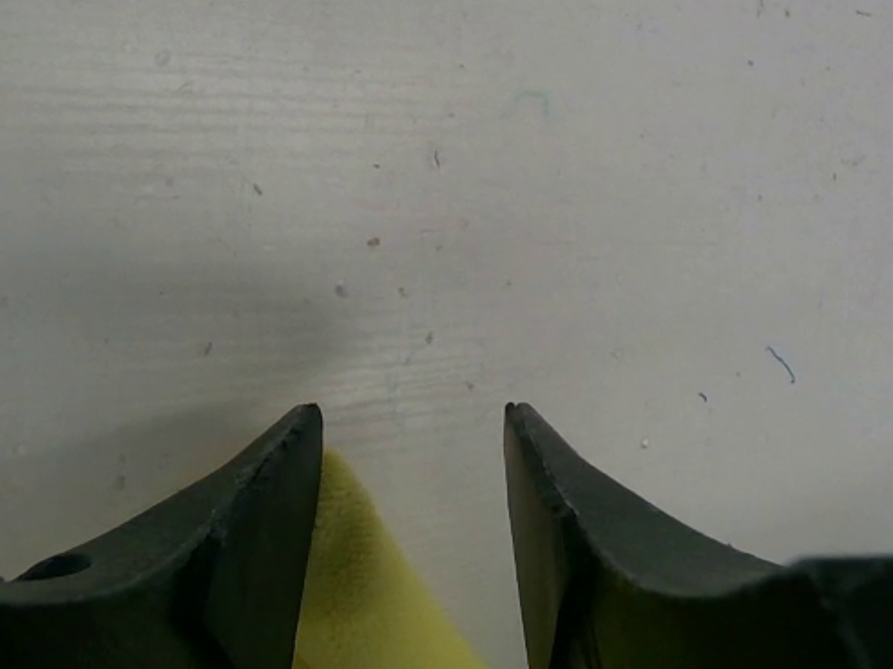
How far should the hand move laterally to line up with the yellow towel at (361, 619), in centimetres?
1.3cm to the left
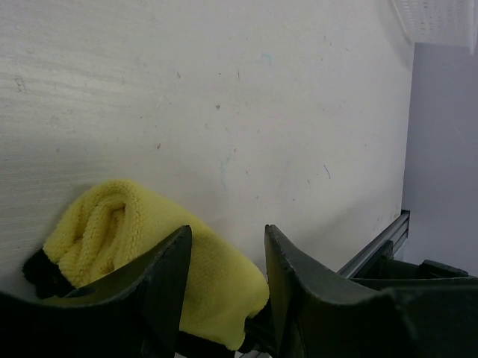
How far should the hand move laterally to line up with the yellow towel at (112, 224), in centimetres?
4.6cm to the left
